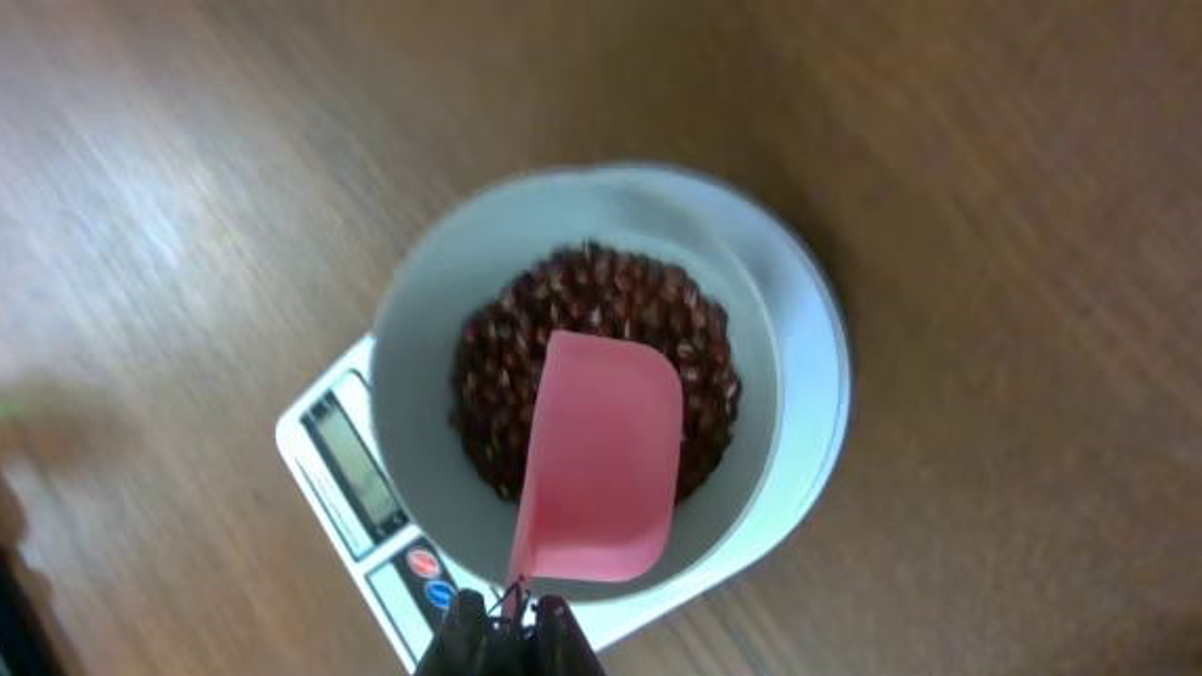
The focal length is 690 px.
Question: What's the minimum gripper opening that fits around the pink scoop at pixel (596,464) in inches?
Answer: 1 inch

